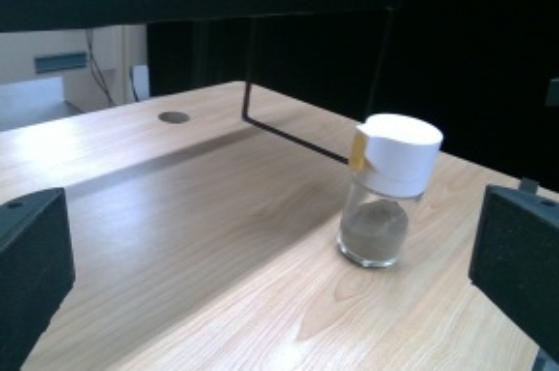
Verify: width of the white cap > 5.1 centimetres?
1) No 2) Yes
Answer: 2
Checking: how far is the white cap from my camera right now?
1) 102.7 centimetres 2) 32.5 centimetres 3) 57.8 centimetres 4) 182.4 centimetres
Answer: 2
